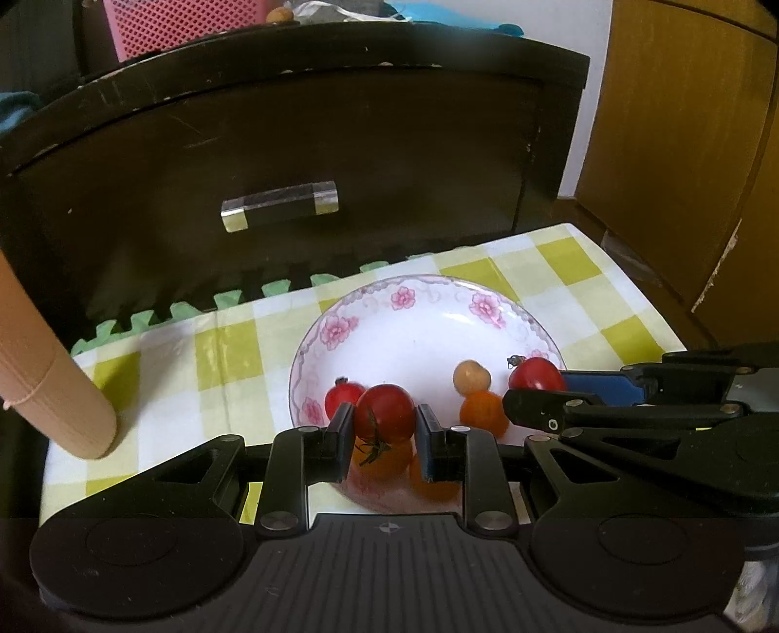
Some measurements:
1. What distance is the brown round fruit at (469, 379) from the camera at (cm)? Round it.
23 cm
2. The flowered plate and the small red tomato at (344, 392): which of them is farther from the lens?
The flowered plate
